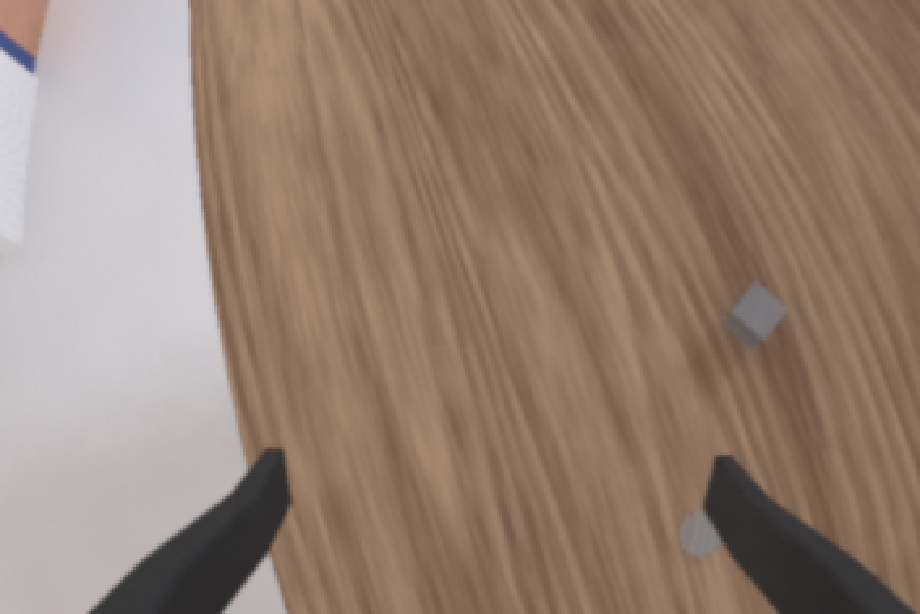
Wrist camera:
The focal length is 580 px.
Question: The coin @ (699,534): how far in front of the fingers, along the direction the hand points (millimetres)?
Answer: In the pointing direction, the distance still to close between the jaws and the coin @ (699,534) is 59 mm.

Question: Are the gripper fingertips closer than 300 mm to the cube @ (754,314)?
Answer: Yes.

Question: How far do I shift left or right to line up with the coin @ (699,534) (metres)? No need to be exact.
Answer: Lining my fingers up with the coin @ (699,534) takes a sideways move of 0.09 m to the right.

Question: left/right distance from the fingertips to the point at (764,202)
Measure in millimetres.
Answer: The left/right gap between the gripper fingers and the point at (764,202) measures 129 mm to the right.

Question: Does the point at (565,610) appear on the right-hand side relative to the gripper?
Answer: Yes.

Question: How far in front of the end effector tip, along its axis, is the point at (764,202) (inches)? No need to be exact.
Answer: The forward offset of the point at (764,202) from the gripper's fingertips along the gripper's axis is 5 in.

